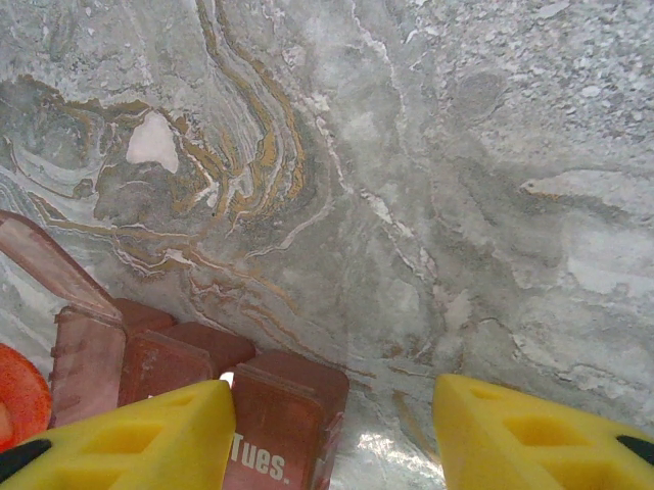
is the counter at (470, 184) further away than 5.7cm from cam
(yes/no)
Yes.
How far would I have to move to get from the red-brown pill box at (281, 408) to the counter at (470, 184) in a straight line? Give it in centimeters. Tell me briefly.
Straight line: 7.0cm.
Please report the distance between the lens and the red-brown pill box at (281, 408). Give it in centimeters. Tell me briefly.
9.3cm or so.
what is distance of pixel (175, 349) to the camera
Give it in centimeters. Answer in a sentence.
The depth is 10.2cm.
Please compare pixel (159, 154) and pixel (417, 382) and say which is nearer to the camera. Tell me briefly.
Looks like pixel (417, 382).
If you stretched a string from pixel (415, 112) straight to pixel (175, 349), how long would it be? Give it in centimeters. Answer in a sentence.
I'd say 8.6cm.
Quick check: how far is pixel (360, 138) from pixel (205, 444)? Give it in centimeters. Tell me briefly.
Straight line: 7.9cm.
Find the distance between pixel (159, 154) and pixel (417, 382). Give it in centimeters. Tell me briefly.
~10.3cm
